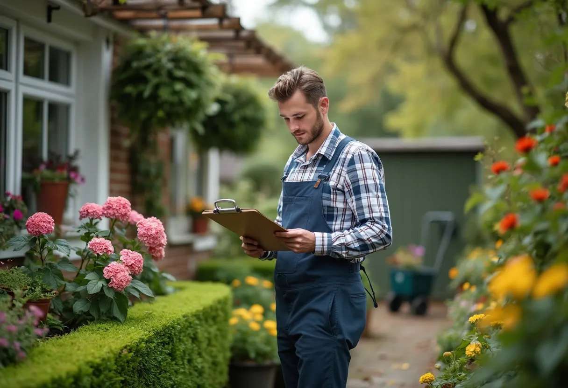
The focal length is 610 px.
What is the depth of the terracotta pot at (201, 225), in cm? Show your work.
Opposite edges: (200, 216), (200, 234)
True size ~ 22.1 cm
Size in pixels = 234 - 216 = 18 px
Depth = focal length * true size / size in pixels = 610 * 22.1 / 18 = 748.9 cm
